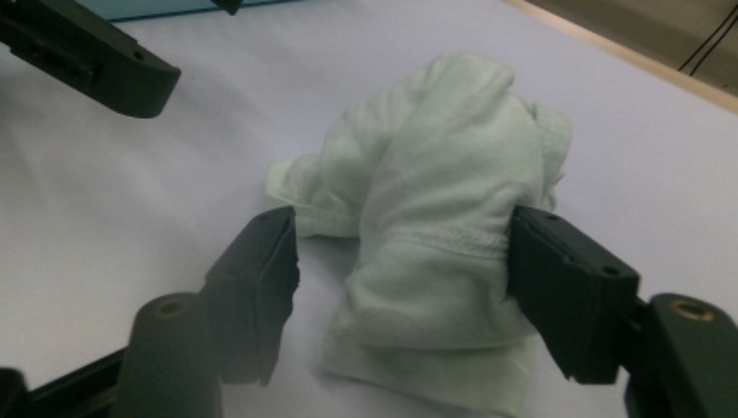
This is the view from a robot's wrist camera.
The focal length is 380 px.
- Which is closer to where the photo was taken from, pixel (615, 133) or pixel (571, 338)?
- Pixel (571, 338).
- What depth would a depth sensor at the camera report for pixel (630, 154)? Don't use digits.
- Twenty-one centimetres.
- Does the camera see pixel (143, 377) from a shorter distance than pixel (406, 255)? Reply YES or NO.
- YES.
